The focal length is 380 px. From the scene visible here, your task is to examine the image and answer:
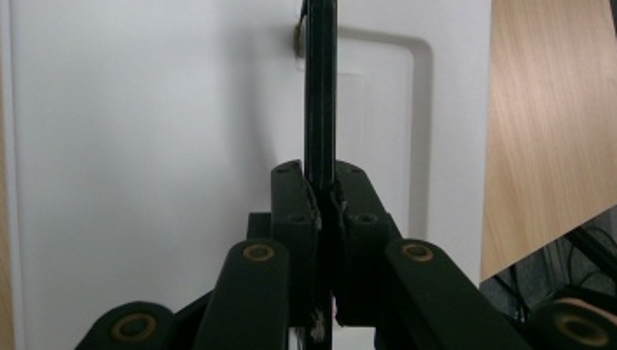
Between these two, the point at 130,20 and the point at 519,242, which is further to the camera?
the point at 519,242

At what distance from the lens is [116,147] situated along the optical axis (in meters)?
0.178

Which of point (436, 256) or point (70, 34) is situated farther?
point (70, 34)

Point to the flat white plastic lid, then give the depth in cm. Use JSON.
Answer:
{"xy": [131, 139], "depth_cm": 18.1}

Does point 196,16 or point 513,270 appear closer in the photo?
point 196,16

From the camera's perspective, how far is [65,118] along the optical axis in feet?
0.554

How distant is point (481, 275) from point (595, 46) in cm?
20.8

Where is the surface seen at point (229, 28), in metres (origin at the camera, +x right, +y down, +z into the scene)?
(-0.041, -0.076, 0.196)

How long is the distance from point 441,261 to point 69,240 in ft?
0.564

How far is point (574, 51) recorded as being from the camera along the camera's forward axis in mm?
308

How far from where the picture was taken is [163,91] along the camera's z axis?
0.185 metres

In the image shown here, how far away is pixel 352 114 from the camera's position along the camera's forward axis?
9.15 inches

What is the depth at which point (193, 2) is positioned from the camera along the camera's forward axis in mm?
188

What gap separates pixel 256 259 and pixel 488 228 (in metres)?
0.252

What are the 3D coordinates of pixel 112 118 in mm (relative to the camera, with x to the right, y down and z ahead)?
(-94, -27, 177)

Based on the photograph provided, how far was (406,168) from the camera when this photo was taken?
0.251m

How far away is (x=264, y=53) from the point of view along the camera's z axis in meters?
0.203

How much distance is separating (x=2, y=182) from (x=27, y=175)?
0.013m
